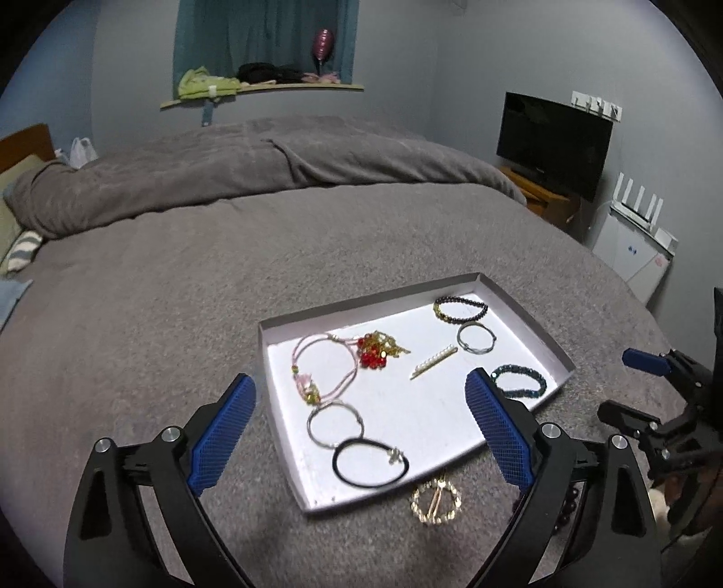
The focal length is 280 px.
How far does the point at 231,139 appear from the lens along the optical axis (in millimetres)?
787

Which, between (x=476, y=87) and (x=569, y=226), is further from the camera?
(x=476, y=87)

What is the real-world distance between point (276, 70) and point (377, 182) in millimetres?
1872

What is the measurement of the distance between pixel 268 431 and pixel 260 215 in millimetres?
460

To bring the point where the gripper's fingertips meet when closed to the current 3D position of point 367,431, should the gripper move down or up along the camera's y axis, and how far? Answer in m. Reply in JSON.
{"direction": "down", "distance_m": 0.078}

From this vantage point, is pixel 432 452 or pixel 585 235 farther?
pixel 585 235

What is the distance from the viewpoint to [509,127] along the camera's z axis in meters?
1.25

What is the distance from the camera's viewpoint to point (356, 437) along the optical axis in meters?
0.21

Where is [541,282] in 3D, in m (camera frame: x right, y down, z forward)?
(0.305, -0.029, 0.401)

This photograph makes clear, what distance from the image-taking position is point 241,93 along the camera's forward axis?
151.3cm

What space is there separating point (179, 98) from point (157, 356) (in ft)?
7.04

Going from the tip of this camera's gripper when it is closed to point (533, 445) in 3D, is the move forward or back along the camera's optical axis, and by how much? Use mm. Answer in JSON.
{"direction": "back", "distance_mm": 68}

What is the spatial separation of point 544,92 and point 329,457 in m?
2.02

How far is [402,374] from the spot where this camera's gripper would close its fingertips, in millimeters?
148

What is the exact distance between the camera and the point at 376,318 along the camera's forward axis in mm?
324

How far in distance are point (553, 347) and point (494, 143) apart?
1.95m

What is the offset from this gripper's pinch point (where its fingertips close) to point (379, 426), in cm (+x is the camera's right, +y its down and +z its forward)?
(1.6, 7.5, 9.3)

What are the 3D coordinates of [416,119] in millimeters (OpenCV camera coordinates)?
(501, -1627, 2122)

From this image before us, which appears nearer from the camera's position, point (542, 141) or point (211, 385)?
point (211, 385)

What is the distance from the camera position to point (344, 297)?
0.36 meters

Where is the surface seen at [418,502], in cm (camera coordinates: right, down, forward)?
(4.3, 15.4, 16.7)

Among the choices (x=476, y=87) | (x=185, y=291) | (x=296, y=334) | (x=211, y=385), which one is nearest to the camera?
(x=211, y=385)

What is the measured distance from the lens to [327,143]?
693mm

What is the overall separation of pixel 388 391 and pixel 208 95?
2202mm

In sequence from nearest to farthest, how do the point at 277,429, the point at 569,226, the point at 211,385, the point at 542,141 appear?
the point at 277,429
the point at 211,385
the point at 542,141
the point at 569,226

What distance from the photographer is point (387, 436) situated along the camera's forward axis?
215mm

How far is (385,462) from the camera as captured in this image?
0.20 metres
